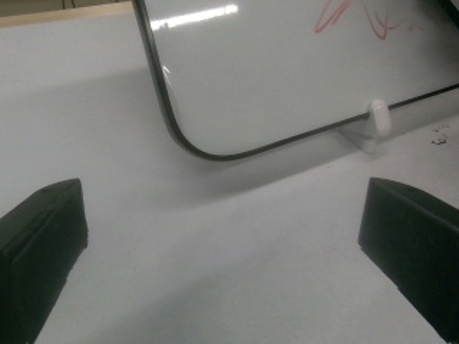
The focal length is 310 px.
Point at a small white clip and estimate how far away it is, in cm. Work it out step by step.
Pixel: (363, 132)
Edge pixels: (354, 142), (389, 113)
Apparent size = sqrt((389 - 354)^2 + (142 - 113)^2) = 45 px
Actual size: about 2.8 cm
Depth = focal length * actual size / apparent size = 310 * 2.8 / 45 = 19.3 cm
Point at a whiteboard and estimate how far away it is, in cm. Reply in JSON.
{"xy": [273, 68], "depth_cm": 17.0}
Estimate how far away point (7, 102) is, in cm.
23.8
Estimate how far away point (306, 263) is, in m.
0.156
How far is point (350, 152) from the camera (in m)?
0.211
